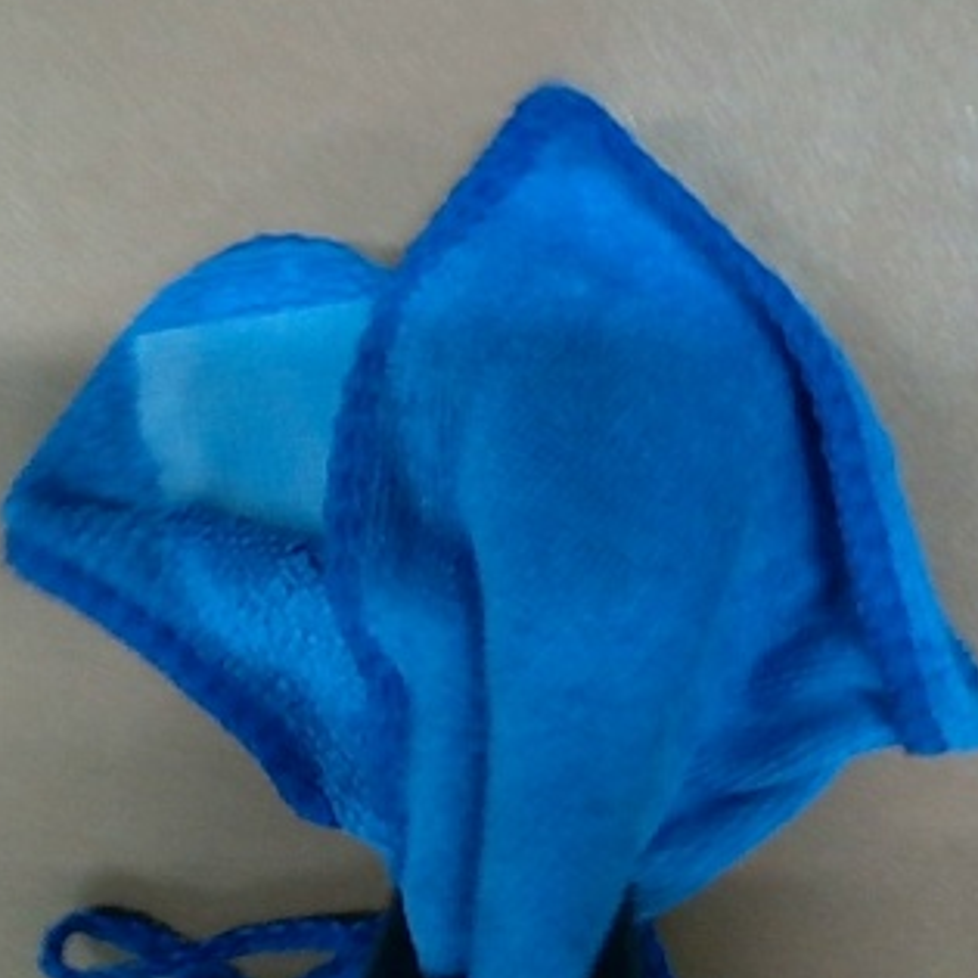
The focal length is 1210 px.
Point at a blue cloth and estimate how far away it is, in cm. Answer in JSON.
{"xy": [516, 532], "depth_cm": 13.3}
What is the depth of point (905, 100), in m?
0.144
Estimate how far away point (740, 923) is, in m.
0.163
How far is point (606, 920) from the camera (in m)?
0.126
